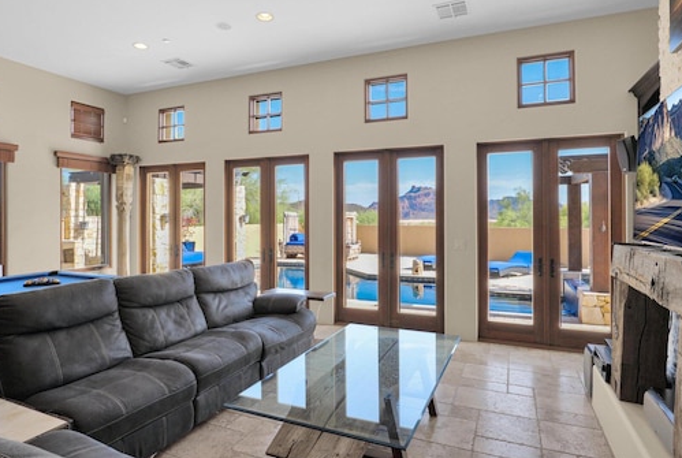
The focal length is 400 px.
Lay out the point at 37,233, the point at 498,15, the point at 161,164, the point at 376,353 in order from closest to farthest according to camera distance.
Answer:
the point at 376,353
the point at 498,15
the point at 37,233
the point at 161,164

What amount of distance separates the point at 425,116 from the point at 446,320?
244cm

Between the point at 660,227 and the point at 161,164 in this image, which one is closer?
the point at 660,227

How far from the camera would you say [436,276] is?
4956mm

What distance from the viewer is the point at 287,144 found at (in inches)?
217

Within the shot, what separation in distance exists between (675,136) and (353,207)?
364cm

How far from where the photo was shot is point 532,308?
4.64 m

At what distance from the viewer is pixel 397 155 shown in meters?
5.09

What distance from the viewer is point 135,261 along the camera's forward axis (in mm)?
6610

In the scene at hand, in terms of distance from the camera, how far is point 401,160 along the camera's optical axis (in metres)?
5.09

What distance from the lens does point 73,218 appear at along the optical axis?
598 centimetres

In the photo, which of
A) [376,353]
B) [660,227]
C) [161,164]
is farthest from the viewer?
[161,164]

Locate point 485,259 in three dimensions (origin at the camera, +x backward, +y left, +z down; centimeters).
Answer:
(-477, -168, 34)

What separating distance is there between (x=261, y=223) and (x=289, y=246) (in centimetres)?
54

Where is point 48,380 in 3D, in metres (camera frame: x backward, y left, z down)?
(-2.26, 1.64, 0.85)

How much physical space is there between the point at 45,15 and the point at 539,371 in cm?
598

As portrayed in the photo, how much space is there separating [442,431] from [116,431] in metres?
1.99

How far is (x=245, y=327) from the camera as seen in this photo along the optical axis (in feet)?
11.6

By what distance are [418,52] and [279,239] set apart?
308cm

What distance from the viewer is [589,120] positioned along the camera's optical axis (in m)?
4.24

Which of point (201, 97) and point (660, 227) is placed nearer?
point (660, 227)

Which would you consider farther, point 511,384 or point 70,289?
point 511,384

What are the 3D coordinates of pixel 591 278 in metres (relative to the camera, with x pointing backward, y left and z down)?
(-4.42, -2.68, 0.52)
